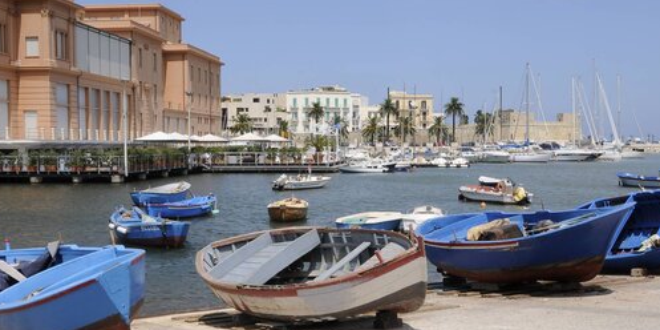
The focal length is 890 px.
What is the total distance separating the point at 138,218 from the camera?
34.7 metres

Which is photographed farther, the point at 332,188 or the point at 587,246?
the point at 332,188

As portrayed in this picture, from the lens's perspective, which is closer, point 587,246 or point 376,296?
point 376,296

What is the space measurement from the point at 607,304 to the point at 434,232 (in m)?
6.04

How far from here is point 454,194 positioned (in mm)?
70676

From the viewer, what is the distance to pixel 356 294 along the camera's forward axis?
1444cm

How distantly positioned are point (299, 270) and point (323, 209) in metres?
37.6

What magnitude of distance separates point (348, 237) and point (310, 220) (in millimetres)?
30699

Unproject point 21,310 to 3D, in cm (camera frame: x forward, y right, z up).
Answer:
(1259, -431, -203)

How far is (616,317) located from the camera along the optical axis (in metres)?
15.9

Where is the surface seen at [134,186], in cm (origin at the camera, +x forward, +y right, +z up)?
(7245, -1576, -177)

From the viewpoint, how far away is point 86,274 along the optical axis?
12.7m

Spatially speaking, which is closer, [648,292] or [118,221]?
[648,292]

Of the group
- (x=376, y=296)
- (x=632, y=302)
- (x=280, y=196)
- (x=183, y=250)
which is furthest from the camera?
(x=280, y=196)

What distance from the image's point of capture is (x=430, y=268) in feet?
87.9

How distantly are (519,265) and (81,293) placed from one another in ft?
33.8

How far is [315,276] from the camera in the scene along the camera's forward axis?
17.1 m

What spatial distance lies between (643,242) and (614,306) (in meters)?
5.67

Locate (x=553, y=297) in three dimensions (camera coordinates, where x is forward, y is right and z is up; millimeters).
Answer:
(19095, 4796, -2841)

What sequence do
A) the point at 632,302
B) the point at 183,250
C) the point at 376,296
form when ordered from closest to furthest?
the point at 376,296, the point at 632,302, the point at 183,250

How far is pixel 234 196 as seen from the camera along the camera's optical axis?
213 ft

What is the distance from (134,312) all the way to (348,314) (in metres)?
3.58

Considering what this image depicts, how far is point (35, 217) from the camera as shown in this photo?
46.2m
